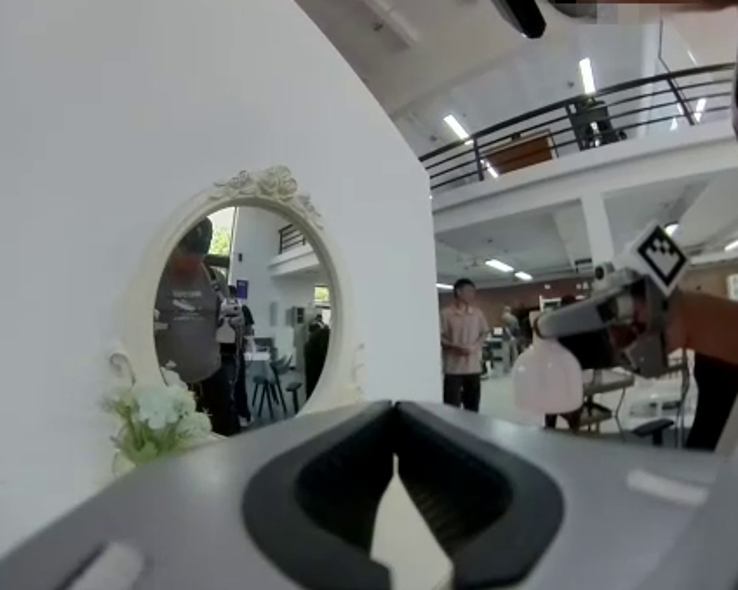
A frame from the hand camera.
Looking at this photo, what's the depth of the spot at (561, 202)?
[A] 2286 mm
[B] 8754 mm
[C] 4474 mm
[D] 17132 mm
A
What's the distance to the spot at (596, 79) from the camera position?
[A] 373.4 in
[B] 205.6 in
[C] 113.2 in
C
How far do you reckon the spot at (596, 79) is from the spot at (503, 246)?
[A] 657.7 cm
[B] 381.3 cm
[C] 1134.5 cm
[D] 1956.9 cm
B
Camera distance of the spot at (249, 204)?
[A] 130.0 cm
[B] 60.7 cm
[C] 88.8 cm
B
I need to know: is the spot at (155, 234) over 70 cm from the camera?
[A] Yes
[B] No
B
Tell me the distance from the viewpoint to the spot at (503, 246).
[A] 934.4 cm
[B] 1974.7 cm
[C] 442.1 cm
C
